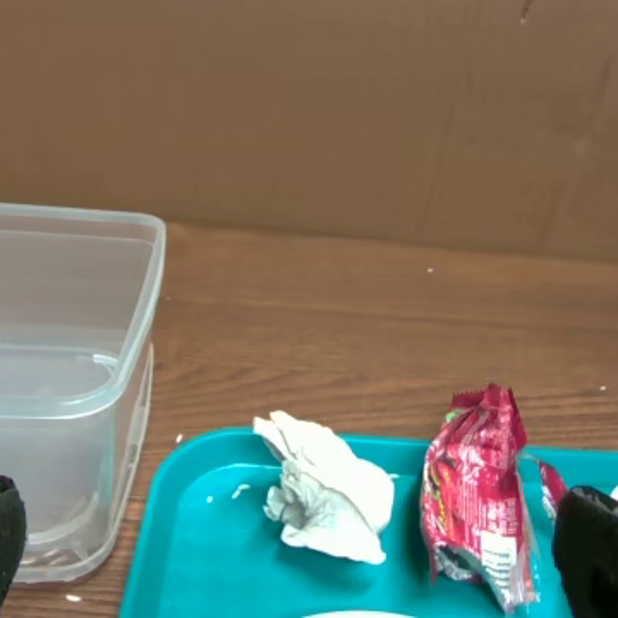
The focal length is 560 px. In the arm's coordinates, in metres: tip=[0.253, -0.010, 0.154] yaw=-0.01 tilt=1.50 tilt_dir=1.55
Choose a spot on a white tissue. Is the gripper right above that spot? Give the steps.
White tissue: pixel (330, 500)
Going straight down, the gripper lands: below the picture
Offset right in the picture ≈ 0.035 m
Offset up in the picture ≈ 0.114 m
Picture right, in the arm's axes = (cos(yaw), sin(yaw)) = (cos(-0.01), sin(-0.01)) = (1.000, -0.010)
Picture up, in the arm's axes = (-sin(yaw), cos(yaw)) = (0.010, 1.000)
Move = offset right × picture right + offset up × picture up = 0.035 × (1.000, -0.010) + 0.114 × (0.010, 1.000) = (0.036, 0.114) m
New position = tip + move = (0.253, -0.010) + (0.036, 0.114) = (0.289, 0.104) m
Length of the move = √(0.036² + 0.114²) = 0.120 m
Lined up (within 0.02 m)? 0.120 ≥ 0.02, so no
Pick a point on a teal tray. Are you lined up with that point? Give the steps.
Teal tray: pixel (215, 567)
Going straight down, the gripper lands: below the picture
Offset right in the picture ≈ -0.015 m
Offset up in the picture ≈ 0.099 m
Picture right, in the arm's axes = (cos(yaw), sin(yaw)) = (cos(-0.01), sin(-0.01)) = (1.000, -0.010)
Picture up, in the arm's axes = (-sin(yaw), cos(yaw)) = (0.010, 1.000)
Move = offset right × picture right + offset up × picture up = -0.015 × (1.000, -0.010) + 0.099 × (0.010, 1.000) = (-0.014, 0.099) m
New position = tip + move = (0.253, -0.010) + (-0.014, 0.099) = (0.239, 0.089) m
Length of the move = √((-0.014)² + 0.099²) = 0.100 m
Lined up (within 0.02 m)? 0.100 ≥ 0.02, so no
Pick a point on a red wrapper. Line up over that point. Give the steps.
Red wrapper: pixel (474, 521)
Going straight down, the gripper lands: below the picture
Offset right in the picture ≈ 0.113 m
Offset up in the picture ≈ 0.126 m
Picture right, in the arm's axes = (cos(yaw), sin(yaw)) = (cos(-0.01), sin(-0.01)) = (1.000, -0.010)
Picture up, in the arm's axes = (-sin(yaw), cos(yaw)) = (0.010, 1.000)
Move = offset right × picture right + offset up × picture up = 0.113 × (1.000, -0.010) + 0.126 × (0.010, 1.000) = (0.114, 0.125) m
New position = tip + move = (0.253, -0.010) + (0.114, 0.125) = (0.367, 0.115) m
Length of the move = √(0.114² + 0.125²) = 0.169 m
Already lined up (within 0.02 m)? 0.169 ≥ 0.02, so no
